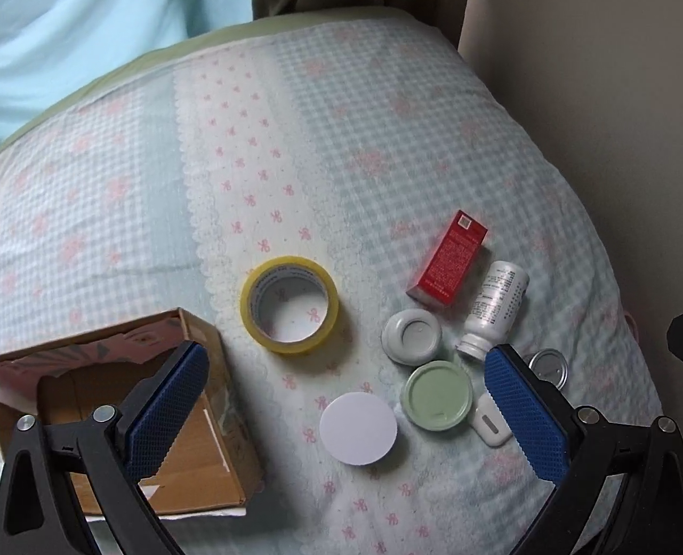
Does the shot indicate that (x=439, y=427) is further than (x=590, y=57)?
No

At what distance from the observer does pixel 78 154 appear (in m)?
0.386

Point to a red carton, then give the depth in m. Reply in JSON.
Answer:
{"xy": [448, 260], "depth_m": 0.325}

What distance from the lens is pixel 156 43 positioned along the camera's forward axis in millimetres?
602

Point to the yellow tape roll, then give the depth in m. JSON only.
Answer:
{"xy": [289, 304], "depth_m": 0.346}

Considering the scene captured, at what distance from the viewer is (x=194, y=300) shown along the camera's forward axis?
0.340m

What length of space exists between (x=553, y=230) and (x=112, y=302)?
57.8cm

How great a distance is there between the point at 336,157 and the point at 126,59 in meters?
0.732

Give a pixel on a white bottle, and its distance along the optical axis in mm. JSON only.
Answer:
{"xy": [495, 307], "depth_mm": 306}

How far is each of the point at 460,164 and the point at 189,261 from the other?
365 millimetres

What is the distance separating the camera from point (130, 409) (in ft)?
0.238

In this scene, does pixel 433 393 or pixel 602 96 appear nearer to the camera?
pixel 433 393

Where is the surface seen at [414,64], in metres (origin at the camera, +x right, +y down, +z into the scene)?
(0.123, -0.360, 0.462)

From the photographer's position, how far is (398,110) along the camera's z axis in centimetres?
42.6

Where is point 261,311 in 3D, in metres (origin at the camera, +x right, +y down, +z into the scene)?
(-0.083, 0.036, 0.334)

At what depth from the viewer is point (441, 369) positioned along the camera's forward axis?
29.7 centimetres

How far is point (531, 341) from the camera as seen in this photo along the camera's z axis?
1.097ft

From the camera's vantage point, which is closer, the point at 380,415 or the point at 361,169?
the point at 380,415

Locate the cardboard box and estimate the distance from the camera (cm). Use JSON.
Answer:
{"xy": [187, 458], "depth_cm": 28.6}

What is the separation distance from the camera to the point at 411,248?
0.367 metres

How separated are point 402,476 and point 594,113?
63.8 centimetres
